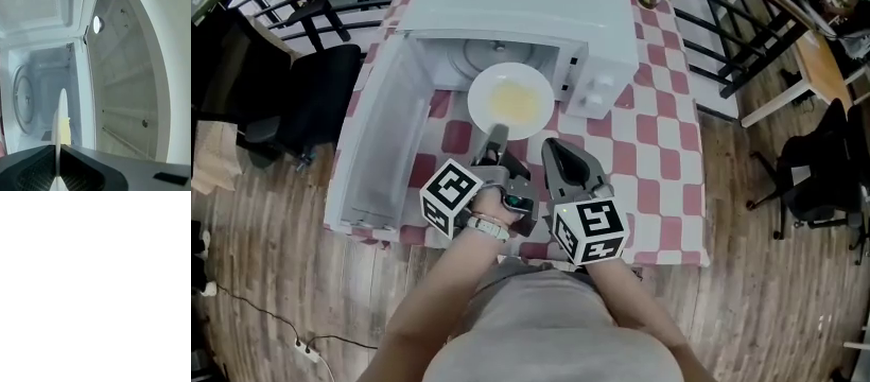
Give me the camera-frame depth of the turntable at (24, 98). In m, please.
0.29
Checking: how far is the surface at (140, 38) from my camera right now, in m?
2.77
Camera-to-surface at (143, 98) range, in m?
3.14
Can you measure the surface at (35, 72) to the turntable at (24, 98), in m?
0.19
